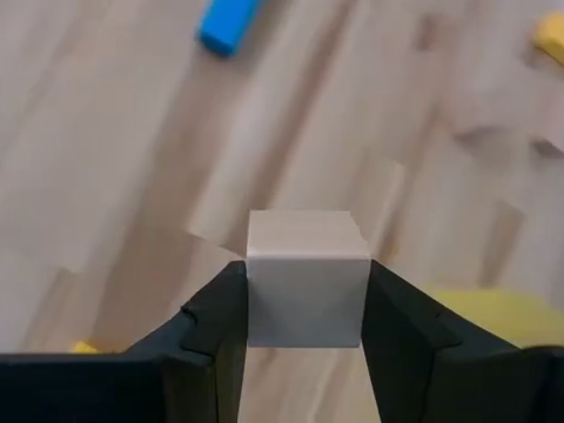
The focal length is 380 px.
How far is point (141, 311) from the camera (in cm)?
22.8
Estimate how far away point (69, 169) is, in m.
0.22
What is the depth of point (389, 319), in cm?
7.8
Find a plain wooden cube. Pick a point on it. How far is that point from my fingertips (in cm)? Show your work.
Where the fingertips would meet: at (303, 281), depth ≈ 11.0 cm
Plain wooden cube: at (308, 279), depth ≈ 9.5 cm
Forward = object depth − fingertip depth = 9.5 − 11.0 = -1.5 cm
Right of the fingertips ≈ 0.0 cm
Down from the fingertips ≈ -0.3 cm
Straight-line distance = √(forward² + right² + down²) = √((-1.5)² + 0.0² + (-0.3)²) = 1.5 cm
